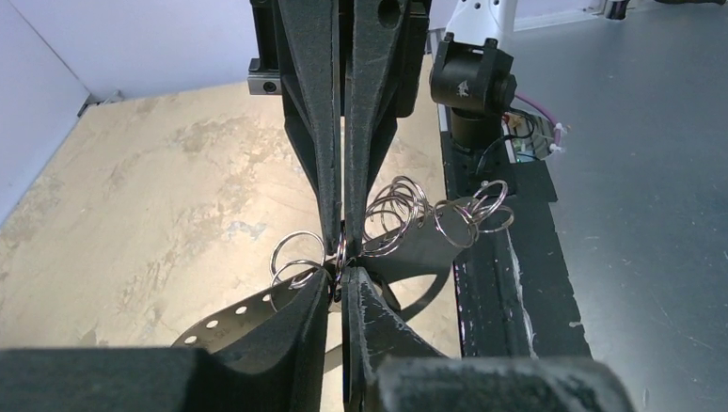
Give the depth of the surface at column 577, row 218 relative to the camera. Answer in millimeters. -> 443mm
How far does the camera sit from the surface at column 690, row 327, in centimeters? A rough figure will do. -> 35cm
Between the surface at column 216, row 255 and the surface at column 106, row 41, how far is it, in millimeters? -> 556mm
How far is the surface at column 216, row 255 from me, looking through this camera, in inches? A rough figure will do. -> 20in
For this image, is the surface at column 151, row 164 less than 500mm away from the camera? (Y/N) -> N
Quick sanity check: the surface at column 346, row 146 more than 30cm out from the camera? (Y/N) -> N
